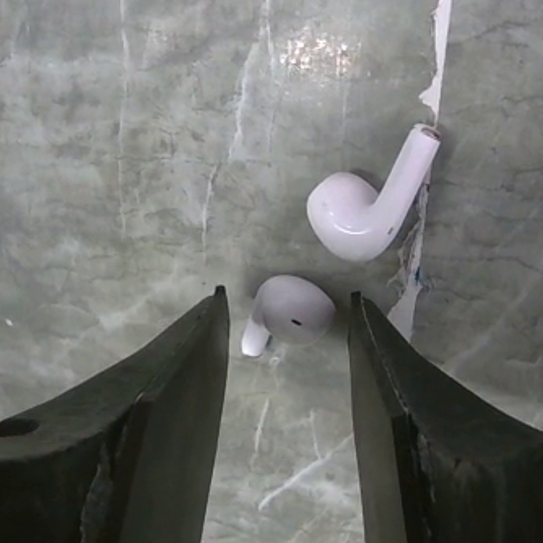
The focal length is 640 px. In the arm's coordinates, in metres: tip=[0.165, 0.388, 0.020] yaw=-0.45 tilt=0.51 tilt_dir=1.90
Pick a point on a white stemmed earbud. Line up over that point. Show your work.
White stemmed earbud: at (291, 311)
Where the gripper would land: (286, 310)
Gap right in the picture ~ 0.002 m
Gap up in the picture ~ 0.002 m
Picture right, in the arm's axes = (cos(yaw), sin(yaw)) = (cos(-0.45), sin(-0.45)) = (0.900, -0.435)
Picture up, in the arm's axes = (-sin(yaw), cos(yaw)) = (0.435, 0.900)
Move = gap right * picture right + gap up * picture up = 0.002 * (0.900, -0.435) + 0.002 * (0.435, 0.900) = (0.003, 0.001) m
Target = tip + move = (0.165, 0.388) + (0.003, 0.001) = (0.168, 0.389) m
Distance to move = sqrt(0.003**2 + 0.001**2) = 0.003 m
Lined up already (within 0.02 m)? 0.003 < 0.02, so yes
